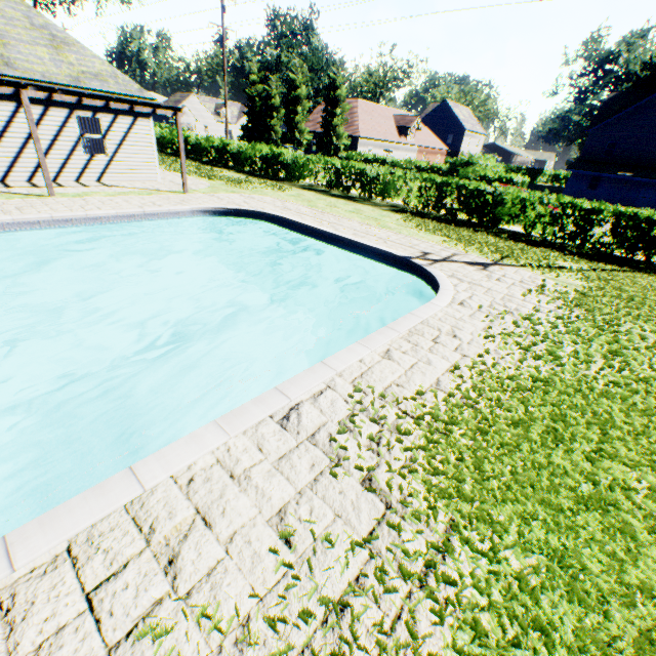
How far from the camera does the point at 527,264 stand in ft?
34.3

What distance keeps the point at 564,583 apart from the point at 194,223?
13.5 metres

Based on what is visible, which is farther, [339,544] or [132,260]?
[132,260]

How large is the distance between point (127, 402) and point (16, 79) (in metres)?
13.2

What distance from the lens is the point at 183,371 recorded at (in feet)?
27.2

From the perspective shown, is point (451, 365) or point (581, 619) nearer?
point (581, 619)

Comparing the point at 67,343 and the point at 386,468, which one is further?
the point at 67,343

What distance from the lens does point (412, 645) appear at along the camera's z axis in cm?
211

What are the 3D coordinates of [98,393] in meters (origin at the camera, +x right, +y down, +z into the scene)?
(-5.04, 1.43, 7.22)

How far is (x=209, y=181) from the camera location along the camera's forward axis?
719 inches

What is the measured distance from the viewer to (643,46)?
62969mm

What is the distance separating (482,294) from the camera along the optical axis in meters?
7.71

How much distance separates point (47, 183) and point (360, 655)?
14937mm

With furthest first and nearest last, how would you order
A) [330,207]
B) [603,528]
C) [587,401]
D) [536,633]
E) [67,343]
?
[330,207], [67,343], [587,401], [603,528], [536,633]

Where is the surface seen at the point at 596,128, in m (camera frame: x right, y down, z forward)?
(30.54, -22.72, 37.38)

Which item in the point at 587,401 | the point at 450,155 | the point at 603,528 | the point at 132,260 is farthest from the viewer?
the point at 450,155

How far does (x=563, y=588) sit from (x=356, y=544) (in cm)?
158

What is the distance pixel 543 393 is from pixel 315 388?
10.4 feet

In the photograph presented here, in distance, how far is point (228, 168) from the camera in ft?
82.4

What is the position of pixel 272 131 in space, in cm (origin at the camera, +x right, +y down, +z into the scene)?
(-767, -2697, 4506)

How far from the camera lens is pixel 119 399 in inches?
281

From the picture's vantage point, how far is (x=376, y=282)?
34.7ft

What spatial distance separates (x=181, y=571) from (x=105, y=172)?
1760 cm
